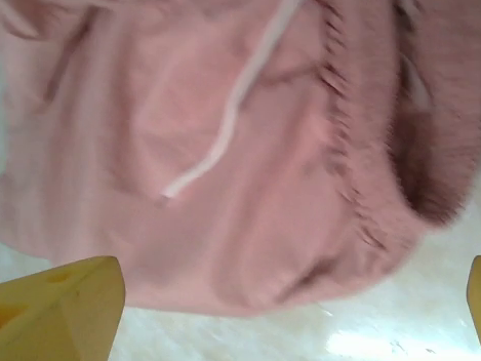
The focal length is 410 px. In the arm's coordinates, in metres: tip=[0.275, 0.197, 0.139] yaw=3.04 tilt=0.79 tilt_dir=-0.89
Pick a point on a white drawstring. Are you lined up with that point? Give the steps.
White drawstring: pixel (247, 74)
Where the gripper would land if lowered vertically: (428, 218)
Offset right in the picture ≈ -0.100 m
Offset up in the picture ≈ 0.075 m
Picture right, in the arm's axes = (cos(yaw), sin(yaw)) = (cos(3.04), sin(3.04)) = (-0.995, 0.101)
Picture up, in the arm's axes = (-sin(yaw), cos(yaw)) = (-0.101, -0.995)
Move = offset right · picture right + offset up · picture up = -0.100 · (-0.995, 0.101) + 0.075 · (-0.101, -0.995) = (0.092, -0.085) m
Target = tip + move = (0.275, 0.197) + (0.092, -0.085) = (0.367, 0.112) m
Distance to move = √(0.092² + (-0.085)²) = 0.125 m
Lined up (within 0.02 m)? 0.125 ≥ 0.02, so no
